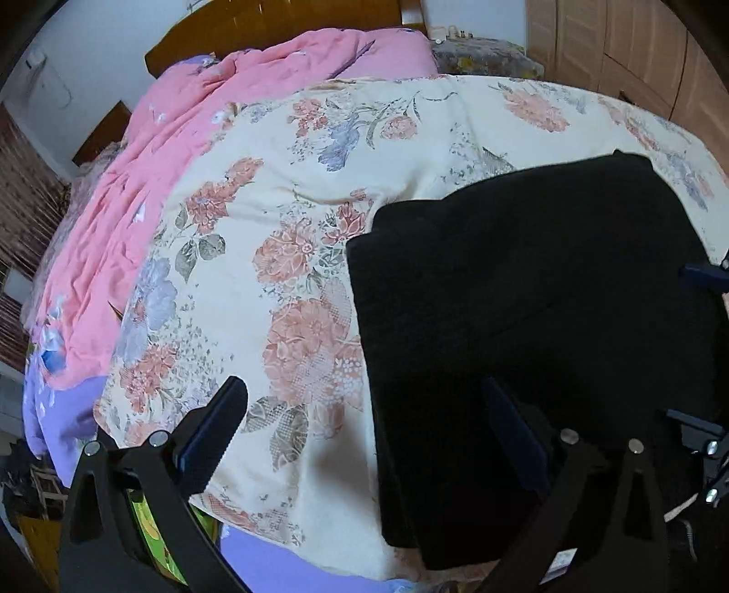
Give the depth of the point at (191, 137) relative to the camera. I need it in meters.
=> Roughly 0.563 meters.
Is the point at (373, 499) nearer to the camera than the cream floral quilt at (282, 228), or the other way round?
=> The point at (373, 499).
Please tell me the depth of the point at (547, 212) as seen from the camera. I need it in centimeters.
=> Roughly 12.4 centimeters.
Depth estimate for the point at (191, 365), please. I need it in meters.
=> Roughly 0.227 meters.
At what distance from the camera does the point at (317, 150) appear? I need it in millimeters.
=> Roughly 316 millimeters.
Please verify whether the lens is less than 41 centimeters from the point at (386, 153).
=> Yes.
